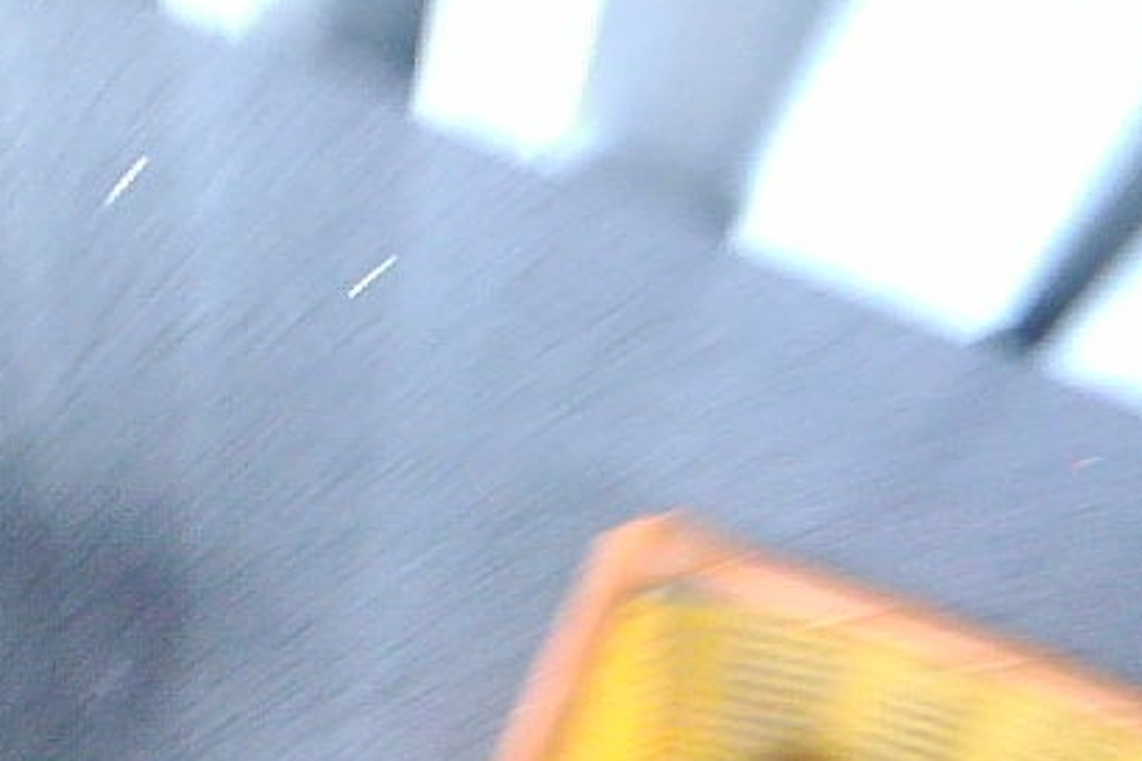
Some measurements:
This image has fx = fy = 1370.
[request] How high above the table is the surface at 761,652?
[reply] 5.3 centimetres
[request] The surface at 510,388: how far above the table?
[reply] 0.0 centimetres
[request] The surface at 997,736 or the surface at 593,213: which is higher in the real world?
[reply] the surface at 997,736
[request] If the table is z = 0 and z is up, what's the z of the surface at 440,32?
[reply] 2.3 centimetres
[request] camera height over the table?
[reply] 38.8 centimetres
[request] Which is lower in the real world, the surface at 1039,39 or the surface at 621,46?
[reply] the surface at 621,46
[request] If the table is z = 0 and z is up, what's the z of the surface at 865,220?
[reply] 2.1 centimetres
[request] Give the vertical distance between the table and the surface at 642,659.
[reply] 5.2 centimetres
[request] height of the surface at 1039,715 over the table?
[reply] 5.6 centimetres
